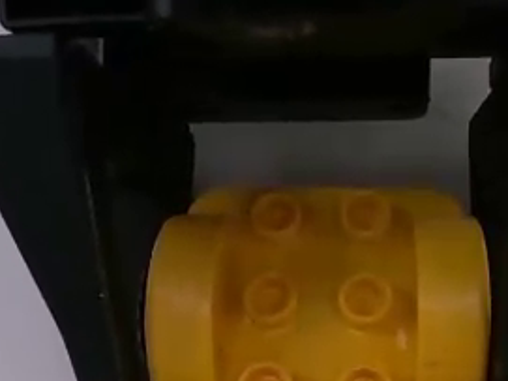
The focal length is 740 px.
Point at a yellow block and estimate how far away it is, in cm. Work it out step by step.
Position in the image: (285, 295)
Endpoints: (147, 293), (488, 302)
Span in the image = √((488 − 147)² + (302 − 293)²) = 341 px
True span ≈ 4.8 cm
Depth = focal length × true span / span in the image = 740 × 4.8 / 341 = 10.4 cm
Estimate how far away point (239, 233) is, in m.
0.109
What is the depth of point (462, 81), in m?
0.170
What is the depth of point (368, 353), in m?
0.105
